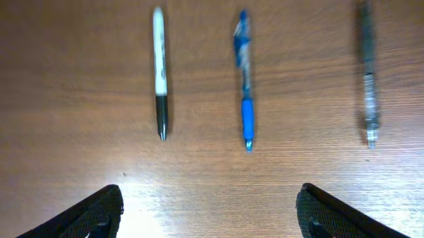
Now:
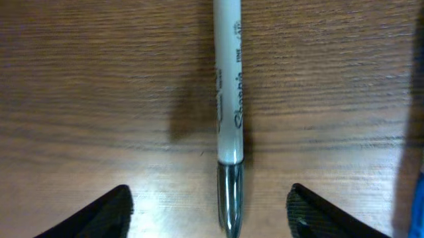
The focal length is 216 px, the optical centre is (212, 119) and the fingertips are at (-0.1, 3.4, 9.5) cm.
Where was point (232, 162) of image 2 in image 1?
[161, 93]
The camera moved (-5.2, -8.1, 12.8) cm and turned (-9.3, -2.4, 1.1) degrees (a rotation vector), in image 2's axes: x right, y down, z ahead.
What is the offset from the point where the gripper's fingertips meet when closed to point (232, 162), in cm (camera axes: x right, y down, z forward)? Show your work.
Same point in image 1: (161, 93)
Lens distortion: small
Without the rotation = (161, 93) rotated by (9.3, 2.4, -1.1) degrees = (168, 58)
Parallax in y = 58 - 162 = -104 px
Pixels from centre = 58 - 119 = -61 px
Depth = (focal length * move down - pixels from centre * move ahead) / parallax = (216 * (-8.1) - (-61) * 12.8) / (-104) = (-1749.6 - (-780.8)) / (-104) = -968.8 / (-104) = 9.3 cm
Right of the camera = (x - centre x) * depth / focal length = (232 - 212) * 9.3 / 216 = 0.9 cm
Down from the camera = (y - centre y) * depth / focal length = (162 - 119) * 9.3 / 216 = 1.9 cm
From the fingertips = (right, down, depth) - fingertips = (0.9, 1.9, 9.3) - (-0.1, 3.4, 9.5) = (1.0, -1.5, -0.2) cm
If I closed now, would that point be between the fingertips? maybe
